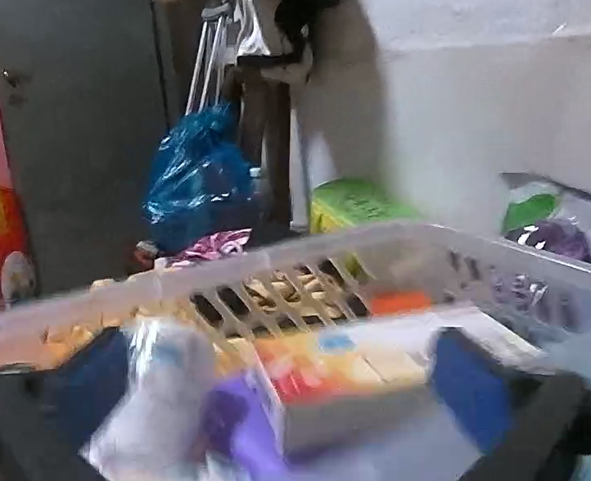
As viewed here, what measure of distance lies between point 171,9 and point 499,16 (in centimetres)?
195.6

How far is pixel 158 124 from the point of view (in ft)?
8.888

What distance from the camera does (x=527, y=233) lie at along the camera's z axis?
97.3 centimetres

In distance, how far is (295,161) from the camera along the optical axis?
68.58 inches

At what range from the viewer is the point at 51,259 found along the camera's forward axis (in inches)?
100.03

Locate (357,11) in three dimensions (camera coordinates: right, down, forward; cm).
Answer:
(14.4, -52.4, 132.9)

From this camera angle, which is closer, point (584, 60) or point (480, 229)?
point (584, 60)

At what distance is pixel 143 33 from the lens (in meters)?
2.577

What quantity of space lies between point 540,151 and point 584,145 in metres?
0.094

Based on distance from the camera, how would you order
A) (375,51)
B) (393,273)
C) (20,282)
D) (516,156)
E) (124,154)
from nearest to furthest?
(393,273), (516,156), (375,51), (20,282), (124,154)

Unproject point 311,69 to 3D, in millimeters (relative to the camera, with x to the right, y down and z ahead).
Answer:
(43, -442, 1544)

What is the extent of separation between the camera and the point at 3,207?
7.579ft

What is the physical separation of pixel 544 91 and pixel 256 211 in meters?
0.894

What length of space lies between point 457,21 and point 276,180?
2.560ft

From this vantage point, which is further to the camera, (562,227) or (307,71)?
(307,71)

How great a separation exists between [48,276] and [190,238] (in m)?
1.330

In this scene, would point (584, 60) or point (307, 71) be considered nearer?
point (584, 60)

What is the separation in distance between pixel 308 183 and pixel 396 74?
52.5cm

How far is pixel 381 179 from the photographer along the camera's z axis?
1.413 meters

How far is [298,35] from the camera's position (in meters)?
1.403

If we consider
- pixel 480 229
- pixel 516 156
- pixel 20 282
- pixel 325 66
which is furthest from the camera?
pixel 20 282

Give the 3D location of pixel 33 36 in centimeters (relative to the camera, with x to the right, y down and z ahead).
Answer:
(-111.2, -85.2, 231.5)

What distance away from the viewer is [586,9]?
32.48 inches
